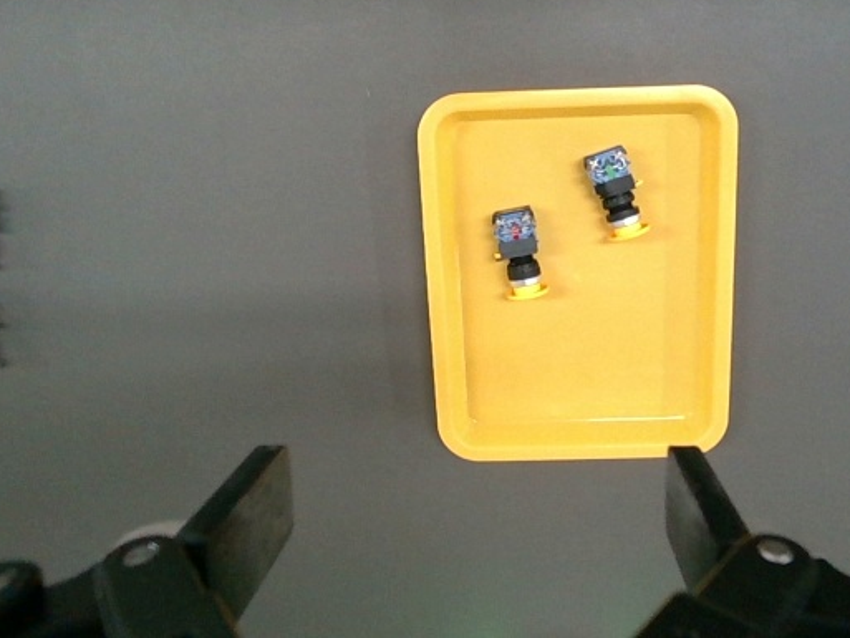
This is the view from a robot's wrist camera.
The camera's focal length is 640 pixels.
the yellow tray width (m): 0.261
